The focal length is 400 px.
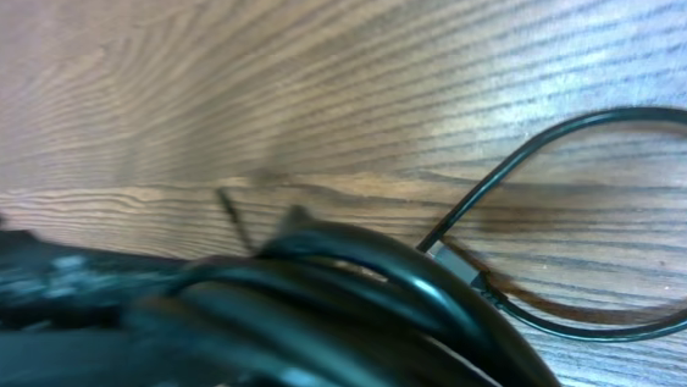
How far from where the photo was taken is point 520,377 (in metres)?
0.06

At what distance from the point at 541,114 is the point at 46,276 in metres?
0.17

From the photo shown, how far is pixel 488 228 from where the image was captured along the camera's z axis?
0.18 m

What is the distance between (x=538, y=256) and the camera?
0.17 m

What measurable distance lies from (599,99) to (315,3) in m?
0.15

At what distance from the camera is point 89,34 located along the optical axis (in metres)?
0.35

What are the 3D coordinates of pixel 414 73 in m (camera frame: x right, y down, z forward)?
(0.034, -0.057, 0.189)

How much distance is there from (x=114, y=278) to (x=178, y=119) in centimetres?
24.3

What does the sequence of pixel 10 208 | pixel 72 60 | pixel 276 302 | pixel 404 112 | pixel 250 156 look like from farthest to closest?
pixel 10 208 → pixel 72 60 → pixel 250 156 → pixel 404 112 → pixel 276 302

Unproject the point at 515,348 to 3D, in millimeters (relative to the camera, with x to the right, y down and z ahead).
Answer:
(26, 24, 60)

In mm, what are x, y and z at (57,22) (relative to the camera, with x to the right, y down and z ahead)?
(-274, -164, 382)

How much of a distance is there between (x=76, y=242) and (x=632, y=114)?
461 millimetres

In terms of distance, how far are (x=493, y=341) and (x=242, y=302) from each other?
0.129 feet

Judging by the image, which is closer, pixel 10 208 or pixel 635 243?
pixel 635 243

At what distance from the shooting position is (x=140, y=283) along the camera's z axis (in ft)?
0.24

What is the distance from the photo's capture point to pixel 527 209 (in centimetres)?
16.6

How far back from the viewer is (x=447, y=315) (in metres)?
0.06

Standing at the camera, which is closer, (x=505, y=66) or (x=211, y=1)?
(x=505, y=66)

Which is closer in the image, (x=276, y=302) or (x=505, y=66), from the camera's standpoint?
(x=276, y=302)

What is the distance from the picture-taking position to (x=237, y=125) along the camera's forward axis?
258 mm

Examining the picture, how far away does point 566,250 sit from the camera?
0.16 metres

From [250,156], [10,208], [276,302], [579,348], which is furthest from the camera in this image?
[10,208]

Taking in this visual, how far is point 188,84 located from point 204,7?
2.07 inches
